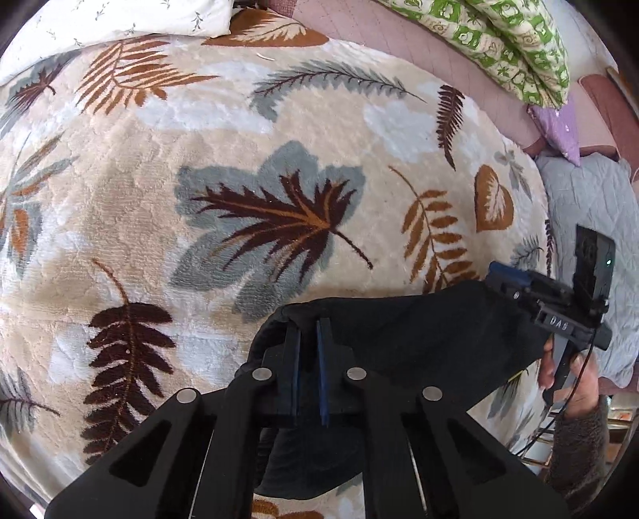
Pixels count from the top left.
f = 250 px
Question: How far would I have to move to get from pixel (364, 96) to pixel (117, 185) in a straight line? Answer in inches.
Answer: Roughly 10.3 in in a straight line.

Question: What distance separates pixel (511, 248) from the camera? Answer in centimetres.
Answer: Pixel (511, 248) sits about 28.2 cm away.

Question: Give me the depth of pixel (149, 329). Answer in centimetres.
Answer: It's 12.7 cm away.

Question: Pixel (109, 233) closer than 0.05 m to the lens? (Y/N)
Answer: N.

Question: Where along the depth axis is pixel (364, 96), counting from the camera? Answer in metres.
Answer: Roughly 0.229 m.

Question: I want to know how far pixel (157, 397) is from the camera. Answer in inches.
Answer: Looks like 4.7 in.

